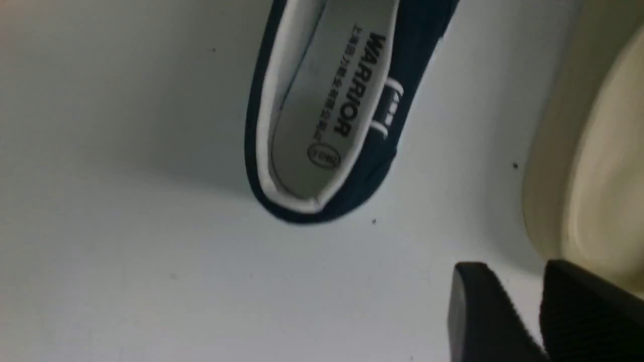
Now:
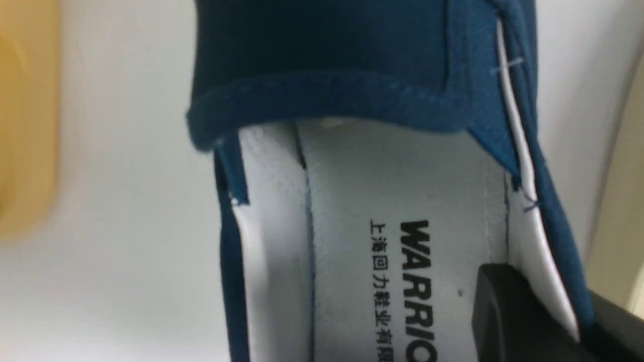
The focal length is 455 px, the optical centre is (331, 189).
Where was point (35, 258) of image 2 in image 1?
out of view
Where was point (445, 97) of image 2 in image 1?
out of view
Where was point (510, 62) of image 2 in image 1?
out of view
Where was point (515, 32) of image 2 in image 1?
out of view
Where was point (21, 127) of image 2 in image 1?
out of view
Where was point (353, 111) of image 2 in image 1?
out of view
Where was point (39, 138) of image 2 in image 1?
out of view
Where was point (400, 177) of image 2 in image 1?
out of view
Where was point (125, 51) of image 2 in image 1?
out of view
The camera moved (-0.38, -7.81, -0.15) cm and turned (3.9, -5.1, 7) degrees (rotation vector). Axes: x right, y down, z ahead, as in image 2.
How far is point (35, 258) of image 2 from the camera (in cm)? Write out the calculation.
Same point in image 1: out of view, so can't triangulate
Depth by eye ~ 31.5 cm
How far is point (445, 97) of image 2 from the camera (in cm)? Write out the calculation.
Same point in image 1: out of view, so can't triangulate
Depth by eye ~ 8.6 cm
